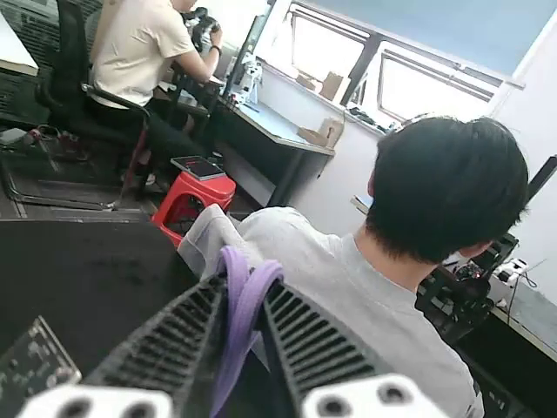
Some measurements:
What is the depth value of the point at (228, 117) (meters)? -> Estimated at 2.98 m.
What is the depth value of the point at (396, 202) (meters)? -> Estimated at 0.52 m.
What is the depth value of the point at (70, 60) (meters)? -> Estimated at 1.80 m.
